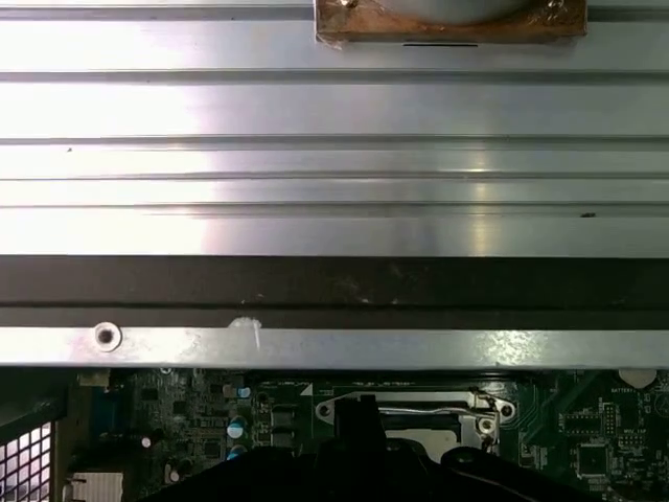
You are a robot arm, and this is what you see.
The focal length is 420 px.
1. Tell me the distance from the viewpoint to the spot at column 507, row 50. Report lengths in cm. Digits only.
24.5
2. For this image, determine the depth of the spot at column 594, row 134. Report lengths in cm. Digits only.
24.6
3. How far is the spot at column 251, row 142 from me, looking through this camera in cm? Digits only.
24.6
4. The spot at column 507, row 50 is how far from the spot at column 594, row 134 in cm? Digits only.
7.2
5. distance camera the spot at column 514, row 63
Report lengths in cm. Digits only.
24.5
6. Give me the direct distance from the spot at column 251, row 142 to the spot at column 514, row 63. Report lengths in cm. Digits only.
16.4
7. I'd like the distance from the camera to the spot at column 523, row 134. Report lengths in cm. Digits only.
24.5
